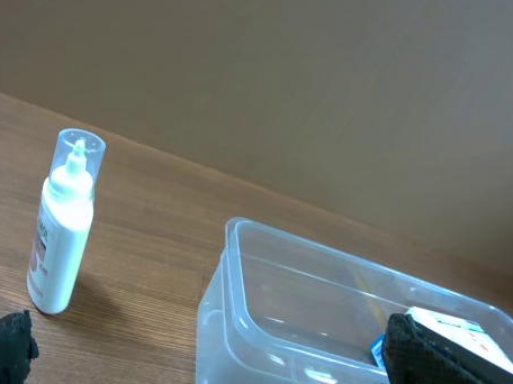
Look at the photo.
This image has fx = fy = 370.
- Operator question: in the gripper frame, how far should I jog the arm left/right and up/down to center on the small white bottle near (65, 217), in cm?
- left by 9.3 cm; down by 4.0 cm
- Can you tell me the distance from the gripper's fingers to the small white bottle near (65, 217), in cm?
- 17.0 cm
